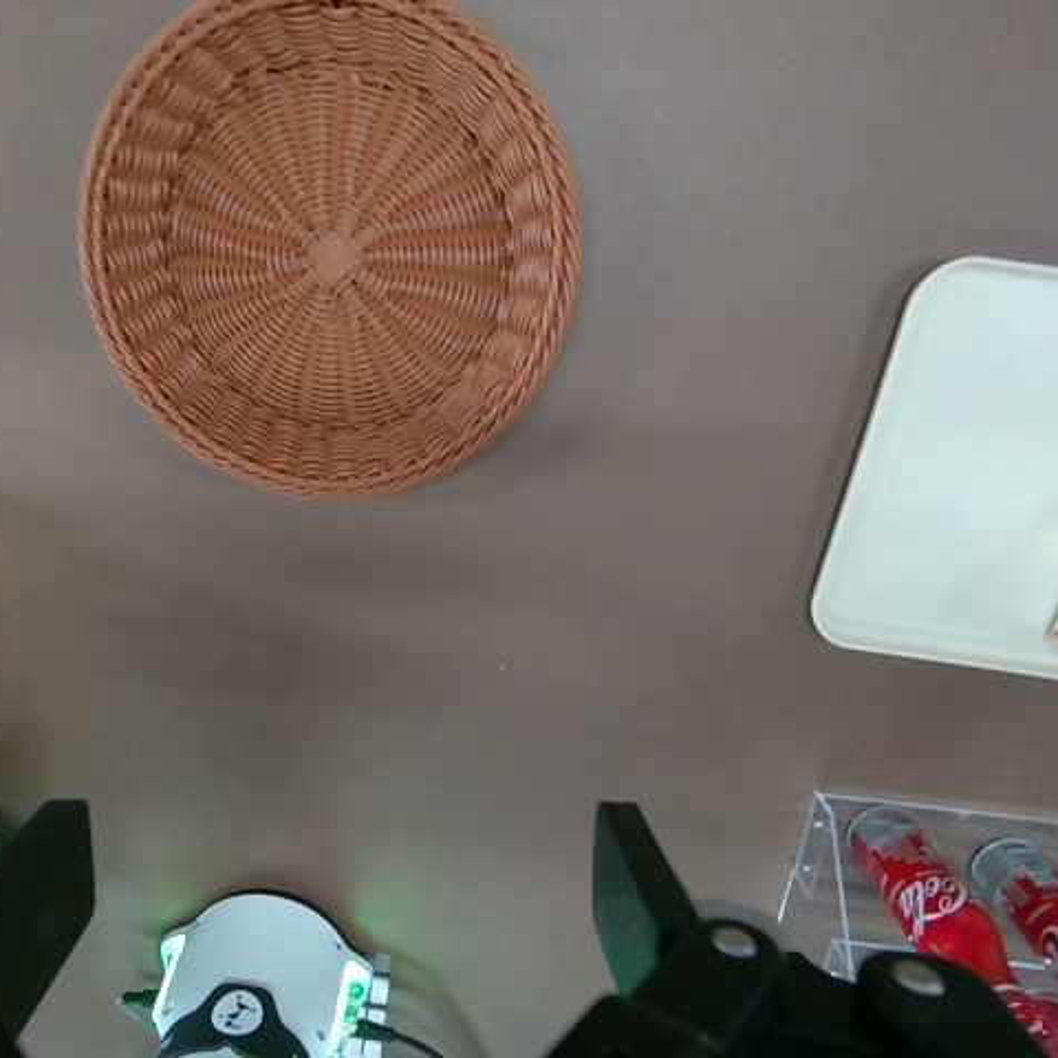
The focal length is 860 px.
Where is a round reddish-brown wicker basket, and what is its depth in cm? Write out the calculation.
Location: (331, 208)
Opposite edges: (82, 247), (578, 247)
Size in the image = 578 - 82 = 496 px
Physical size ≈ 29.1 cm
Depth = focal length · physical size / size in the image = 860 · 29.1 / 496 = 50.5 cm
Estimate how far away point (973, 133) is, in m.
0.49
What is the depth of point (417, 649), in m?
0.64
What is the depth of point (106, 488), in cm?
61.8
